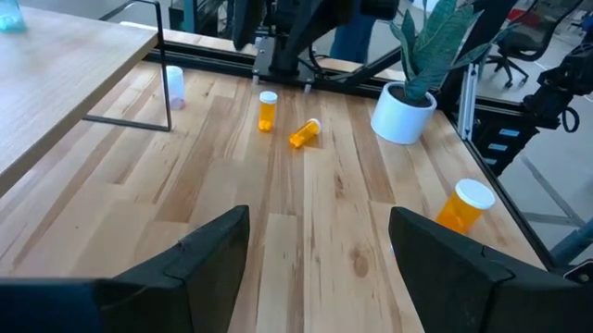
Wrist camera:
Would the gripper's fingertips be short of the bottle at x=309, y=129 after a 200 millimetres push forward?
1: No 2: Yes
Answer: 2
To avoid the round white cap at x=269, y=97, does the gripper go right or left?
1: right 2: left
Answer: 1
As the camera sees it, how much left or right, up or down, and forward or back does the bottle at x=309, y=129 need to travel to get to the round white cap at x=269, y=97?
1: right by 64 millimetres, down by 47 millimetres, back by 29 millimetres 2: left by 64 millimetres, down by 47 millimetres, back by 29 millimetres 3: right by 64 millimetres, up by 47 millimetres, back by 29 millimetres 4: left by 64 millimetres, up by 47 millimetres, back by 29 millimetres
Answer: 4
